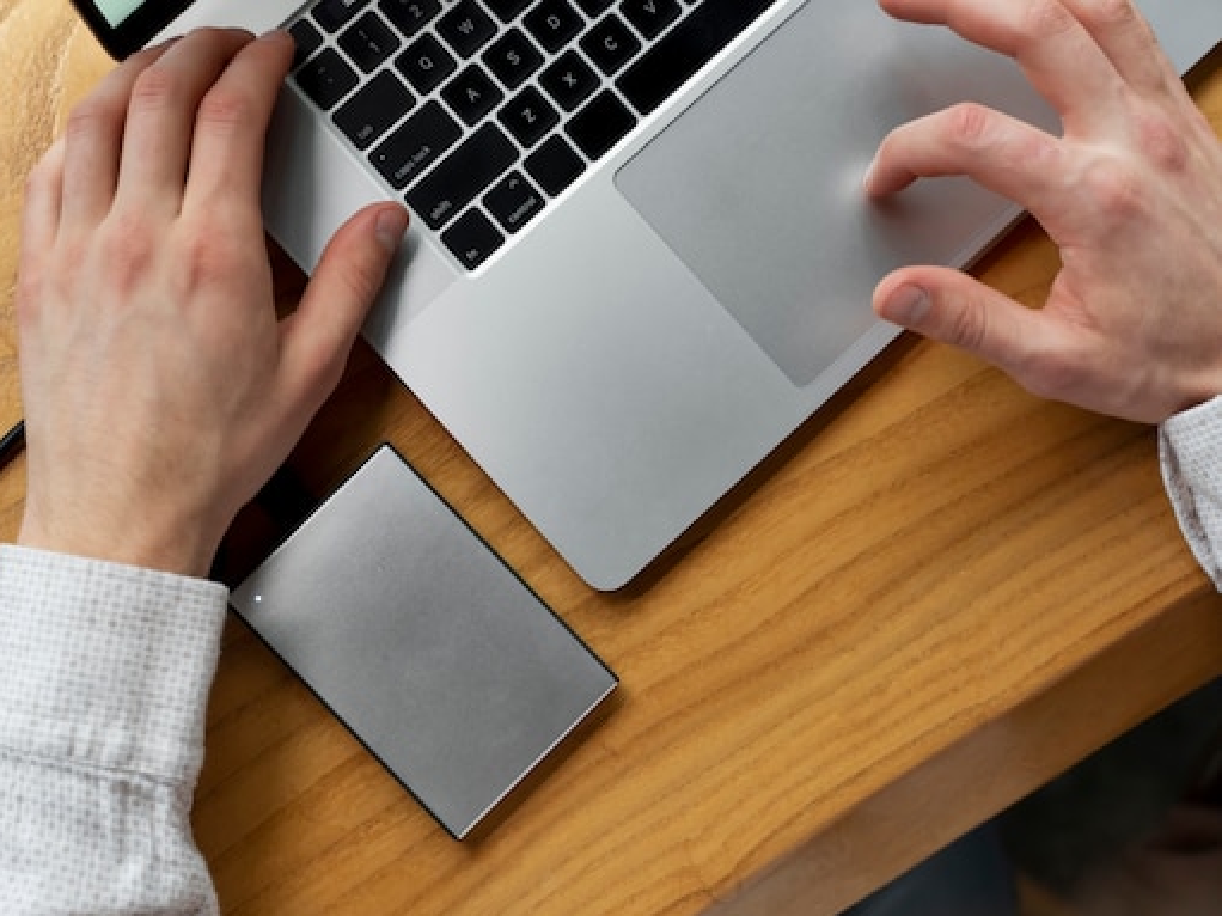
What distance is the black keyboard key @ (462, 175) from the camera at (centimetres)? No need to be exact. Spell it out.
Eighty-two centimetres.
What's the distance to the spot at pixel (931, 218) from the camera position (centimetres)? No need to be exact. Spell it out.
Eighty-three centimetres.
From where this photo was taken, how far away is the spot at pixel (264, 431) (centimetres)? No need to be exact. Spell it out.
Eighty-two centimetres.
